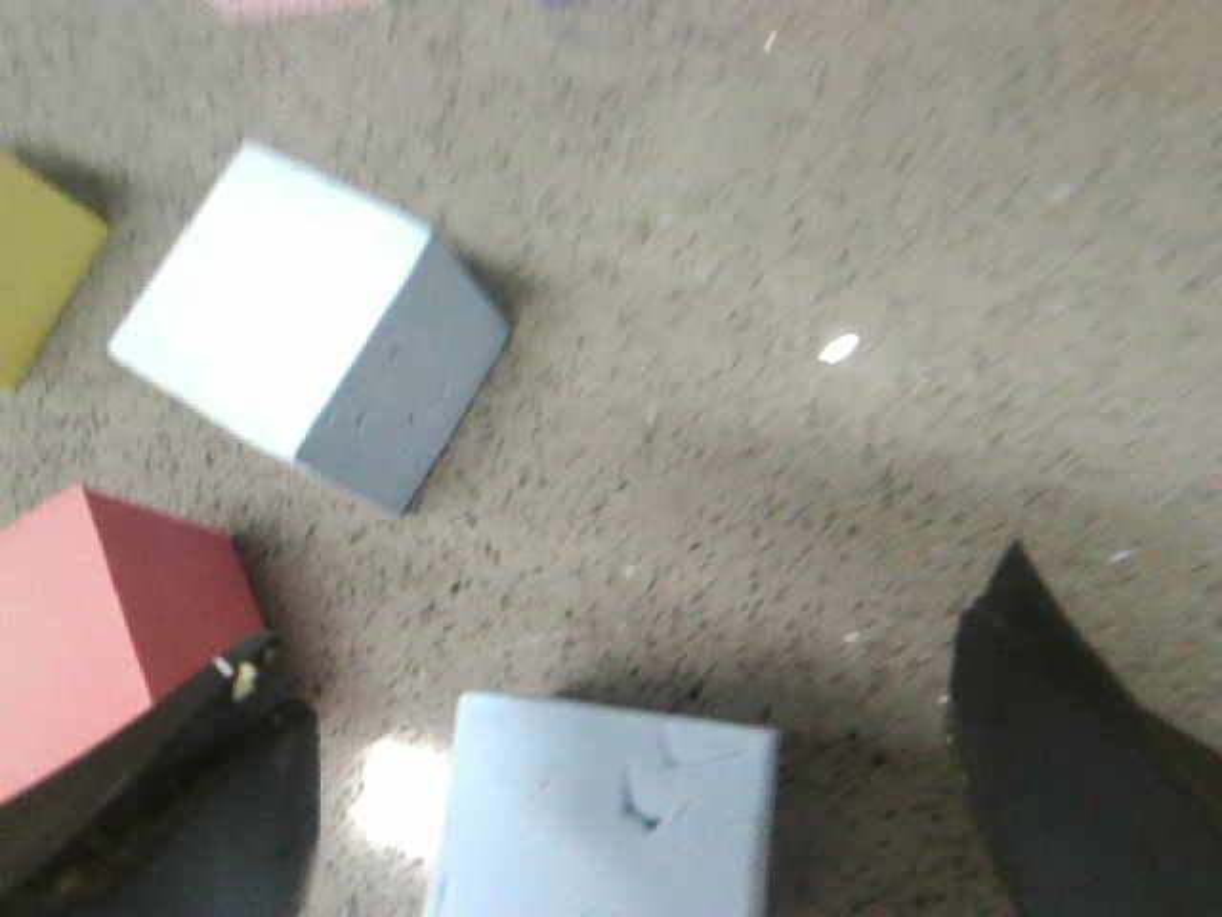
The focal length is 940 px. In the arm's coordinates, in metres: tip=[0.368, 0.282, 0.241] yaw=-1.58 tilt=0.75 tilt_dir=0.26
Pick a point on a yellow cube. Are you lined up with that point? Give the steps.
Yellow cube: at (52, 237)
Where the gripper would land if lowered straight down: (695, 718)
Offset right in the image: about -0.197 m
Offset up in the image: about 0.151 m
Image right, in the arm's axes = (cos(yaw), sin(yaw)) = (cos(-1.58), sin(-1.58)) = (-0.009, -1.000)
Image up, in the arm's axes = (-sin(yaw), cos(yaw)) = (1.000, -0.009)
Move = offset right * image right + offset up * image up = -0.197 * (-0.009, -1.000) + 0.151 * (1.000, -0.009) = (0.153, 0.196) m
New position = tip + move = (0.368, 0.282) + (0.153, 0.196) = (0.521, 0.478) m
Distance to move = sqrt(0.153^2 + 0.196^2) = 0.249 m
Lined up (within 0.02 m)? 0.249 >= 0.02, so no
